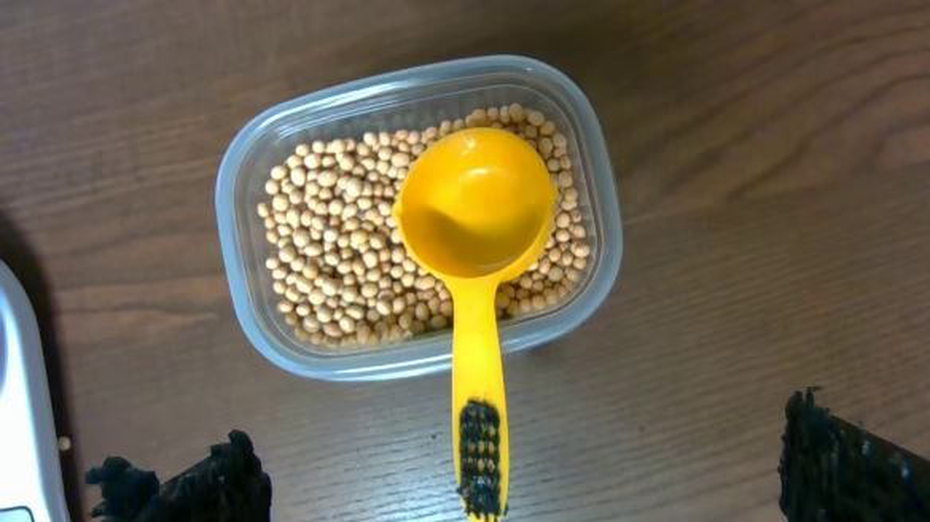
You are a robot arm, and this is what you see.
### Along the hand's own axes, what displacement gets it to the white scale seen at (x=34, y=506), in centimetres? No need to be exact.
left by 24 cm, down by 14 cm, forward by 12 cm

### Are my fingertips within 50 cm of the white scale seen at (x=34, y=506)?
yes

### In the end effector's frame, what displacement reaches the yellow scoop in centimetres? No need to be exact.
left by 1 cm, up by 1 cm, forward by 15 cm

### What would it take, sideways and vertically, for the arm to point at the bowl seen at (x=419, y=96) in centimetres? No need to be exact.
left by 4 cm, up by 5 cm

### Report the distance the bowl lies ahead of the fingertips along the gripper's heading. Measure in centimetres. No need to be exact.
about 16 cm

